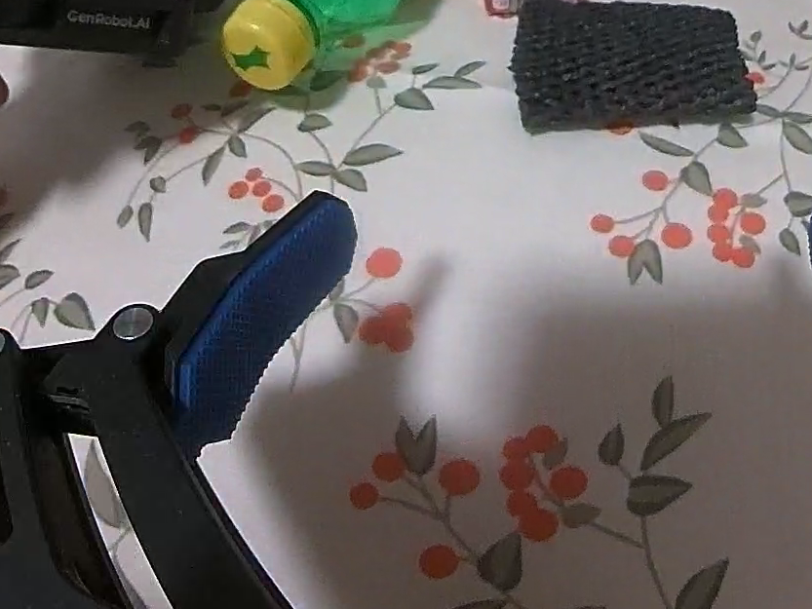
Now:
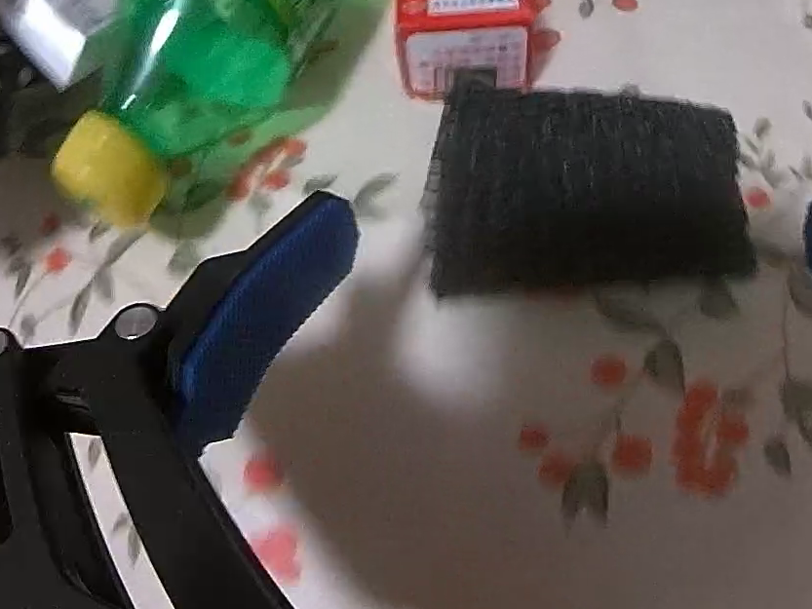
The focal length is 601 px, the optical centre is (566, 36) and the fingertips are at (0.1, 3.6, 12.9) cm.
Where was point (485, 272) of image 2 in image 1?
[558, 115]
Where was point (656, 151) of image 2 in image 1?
[679, 39]
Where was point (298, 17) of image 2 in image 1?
out of view
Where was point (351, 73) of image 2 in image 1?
[440, 3]
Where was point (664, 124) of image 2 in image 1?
[683, 20]
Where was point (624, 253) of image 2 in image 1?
[660, 105]
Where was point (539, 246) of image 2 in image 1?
[597, 100]
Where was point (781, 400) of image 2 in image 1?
[787, 205]
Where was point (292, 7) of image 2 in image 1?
out of view
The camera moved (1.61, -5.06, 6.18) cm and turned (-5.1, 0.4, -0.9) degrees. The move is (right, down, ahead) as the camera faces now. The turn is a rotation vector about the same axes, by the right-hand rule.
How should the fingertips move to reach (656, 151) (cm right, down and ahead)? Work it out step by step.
Match in image 1: (679, 39)
Lens distortion: small
Corrected for the turn = (679, 39) rotated by (5.1, -0.4, 0.9) degrees = (675, -13)
Disparity in y = -13 − 151 = -164 px
Pixels from centre = -13 − 36 = -49 px
Depth = (focal length × move down − pixels from centre × move ahead) ÷ disparity = (601 × (-5.06) − (-49) × 6.18) ÷ (-164) = (-3041.06 − (-302.82)) ÷ (-164) = -2738.24 ÷ (-164) = 16.7 cm
Right of the camera = (x − centre x) × depth ÷ focal length = (656 − 566) × 16.7 ÷ 601 = 2.5 cm
Down from the camera = (y − centre y) × depth ÷ focal length = (151 − 36) × 16.7 ÷ 601 = 3.2 cm
From the fingertips = (right, down, depth) − fingertips = (2.5, 3.2, 16.7) − (0.1, 3.6, 12.9) = (2.4, -0.4, 3.8) cm
Would closing now pinch that exact spot? no
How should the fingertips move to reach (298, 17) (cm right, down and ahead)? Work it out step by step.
Match in image 1: out of view, so can't triangulate
Depth by eye ≈ 15.8 cm
Right of the camera ≈ -7.6 cm
Down from the camera ≈ -0.6 cm
From the fingertips = (right, down, depth) − fingertips = (-7.6, -0.6, 15.8) − (0.1, 3.6, 12.9) = (-7.7, -4.2, 2.9) cm
Would closing now pinch that exact spot? no
